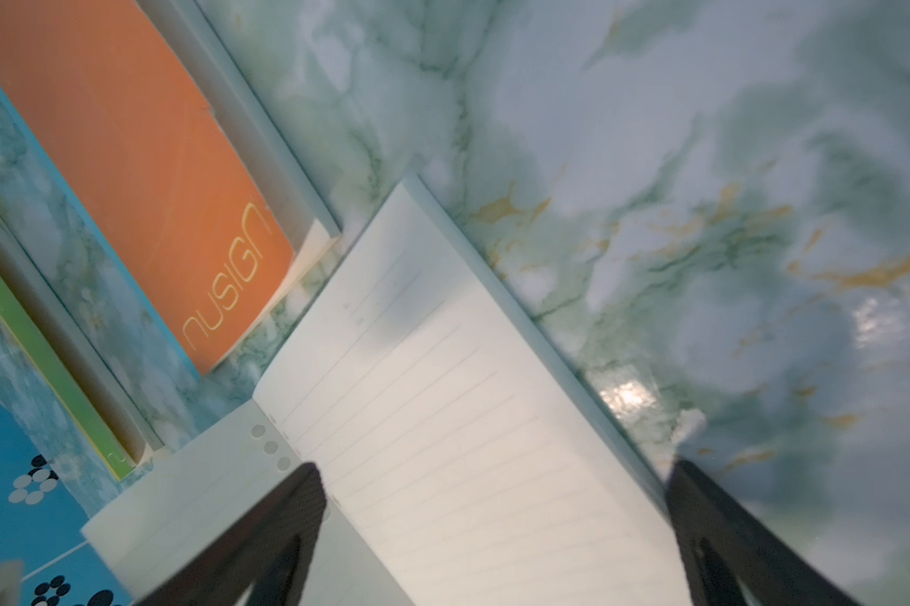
What's the left-right separation from the fingertips to the green cover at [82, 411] in inches?

Left by 12.2in.

Should the jaws be shifted right to match up with the orange notebook? (yes/no)

No.

How far forward is the green cover, measured from the fingertips along where the gripper points in inches?

5.5in.

Along the tool's pointing axis, how far past the tip is the orange notebook in inches?

3.5in.

